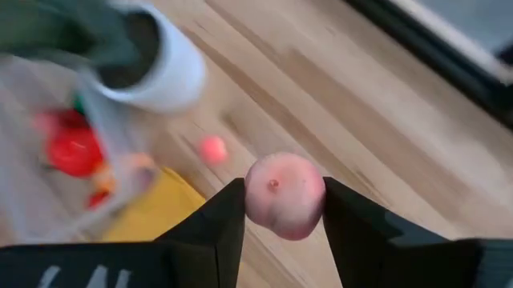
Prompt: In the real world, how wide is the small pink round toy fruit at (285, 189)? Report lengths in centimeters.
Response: Something like 3.2 cm.

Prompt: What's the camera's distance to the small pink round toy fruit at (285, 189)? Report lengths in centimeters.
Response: 9.4 cm from the camera.

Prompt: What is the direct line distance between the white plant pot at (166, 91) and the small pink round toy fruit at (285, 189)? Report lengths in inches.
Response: My estimate is 8.0 in.

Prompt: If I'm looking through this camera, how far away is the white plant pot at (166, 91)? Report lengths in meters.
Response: Estimated at 0.254 m.

